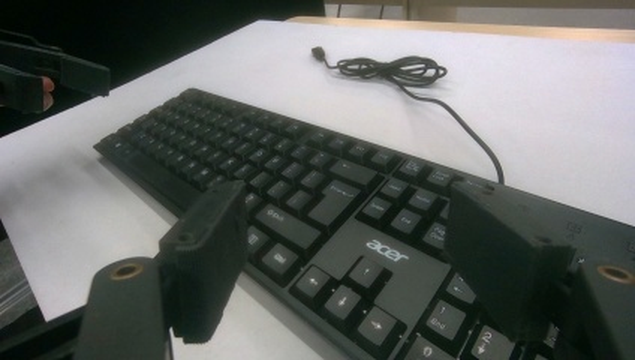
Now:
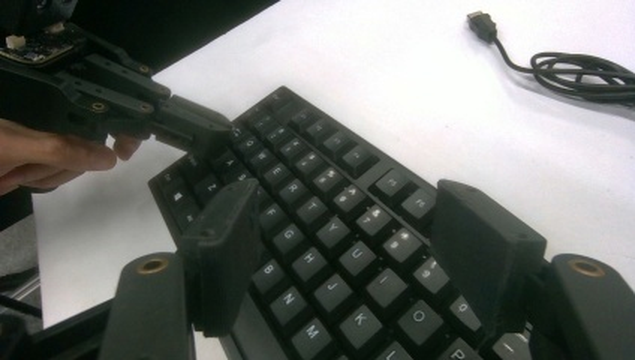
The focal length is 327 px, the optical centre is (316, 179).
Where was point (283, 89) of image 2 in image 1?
[192, 89]
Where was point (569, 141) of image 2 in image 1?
[352, 95]
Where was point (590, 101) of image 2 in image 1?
[364, 78]
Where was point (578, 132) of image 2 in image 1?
[357, 91]
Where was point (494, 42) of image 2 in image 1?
[323, 60]
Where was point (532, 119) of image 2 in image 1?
[337, 89]
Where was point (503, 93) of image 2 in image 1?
[325, 81]
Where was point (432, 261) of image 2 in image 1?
[269, 136]
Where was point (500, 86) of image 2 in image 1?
[324, 78]
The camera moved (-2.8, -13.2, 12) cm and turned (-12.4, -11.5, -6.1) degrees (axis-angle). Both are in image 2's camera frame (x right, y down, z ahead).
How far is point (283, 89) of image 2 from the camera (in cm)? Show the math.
In image 1: (192, 89)
Lens distortion: small
Without the rotation = (192, 89) rotated by (12.4, 11.5, 6.1) degrees = (269, 4)
Disparity in y = 4 - 89 = -85 px
Pixels from centre = 4 - 179 = -175 px
Depth = (focal length · move down - pixels from centre · move ahead) / disparity = (327 · (-13.2) - (-175) · 12) / (-85) = (-4316.4 - (-2100)) / (-85) = -2216.4 / (-85) = 26.1 cm
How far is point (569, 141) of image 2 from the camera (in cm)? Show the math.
In image 1: (352, 95)
Lens distortion: small
Without the rotation = (352, 95) rotated by (12.4, 11.5, 6.1) degrees = (442, 16)
Disparity in x = 442 - 569 = -127 px
Pixels from centre = 442 - 316 = 126 px
Depth = (focal length · move right - pixels from centre · move ahead) / disparity = (327 · (-2.8) - 126 · 12) / (-127) = (-915.6 - 1512) / (-127) = -2427.6 / (-127) = 19.1 cm
